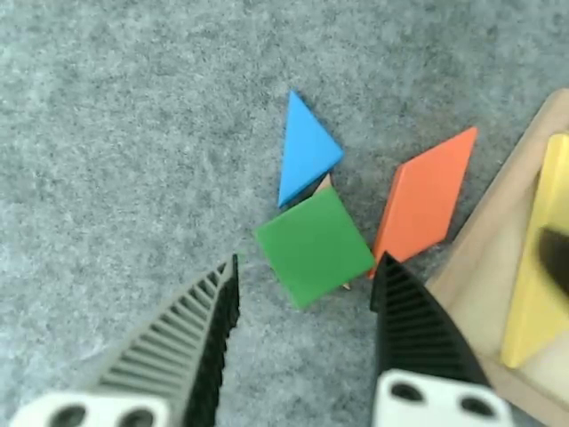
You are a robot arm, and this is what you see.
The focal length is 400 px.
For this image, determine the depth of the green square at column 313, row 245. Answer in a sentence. The green square at column 313, row 245 has a depth from the camera of 5.5 inches.
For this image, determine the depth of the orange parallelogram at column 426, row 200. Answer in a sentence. The orange parallelogram at column 426, row 200 has a depth from the camera of 5.9 inches.
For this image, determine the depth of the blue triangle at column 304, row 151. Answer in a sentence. The blue triangle at column 304, row 151 has a depth from the camera of 5.7 inches.
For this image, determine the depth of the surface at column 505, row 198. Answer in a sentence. The surface at column 505, row 198 has a depth from the camera of 6.1 inches.
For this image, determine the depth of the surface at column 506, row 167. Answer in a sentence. The surface at column 506, row 167 has a depth from the camera of 6.2 inches.
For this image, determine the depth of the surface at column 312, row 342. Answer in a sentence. The surface at column 312, row 342 has a depth from the camera of 6.2 inches.
